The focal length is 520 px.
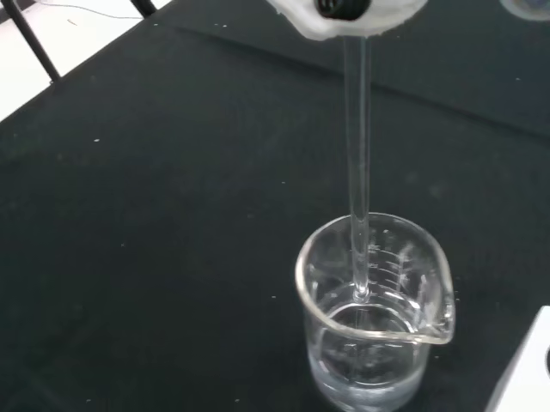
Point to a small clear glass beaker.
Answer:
(374, 311)

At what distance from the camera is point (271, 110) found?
0.467 m

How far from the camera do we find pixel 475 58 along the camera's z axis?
0.482 meters

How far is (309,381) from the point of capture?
0.998 feet

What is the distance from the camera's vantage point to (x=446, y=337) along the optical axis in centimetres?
21.8

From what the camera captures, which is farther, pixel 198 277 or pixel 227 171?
pixel 227 171

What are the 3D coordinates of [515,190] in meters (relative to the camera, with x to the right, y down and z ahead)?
(0.170, -0.011, 0.379)

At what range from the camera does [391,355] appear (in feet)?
0.784

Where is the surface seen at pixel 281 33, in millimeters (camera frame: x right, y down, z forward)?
(4, -179, 543)

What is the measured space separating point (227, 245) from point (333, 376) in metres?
0.141

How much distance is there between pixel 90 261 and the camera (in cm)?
37.8

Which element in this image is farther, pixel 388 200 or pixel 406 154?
pixel 406 154

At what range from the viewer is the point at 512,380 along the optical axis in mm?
209

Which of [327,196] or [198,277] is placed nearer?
[198,277]

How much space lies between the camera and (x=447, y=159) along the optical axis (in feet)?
1.330

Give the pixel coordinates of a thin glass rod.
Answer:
[357, 172]

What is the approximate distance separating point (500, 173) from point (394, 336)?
0.737ft

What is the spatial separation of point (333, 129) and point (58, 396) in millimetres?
282

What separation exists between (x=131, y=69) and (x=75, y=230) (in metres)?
0.205
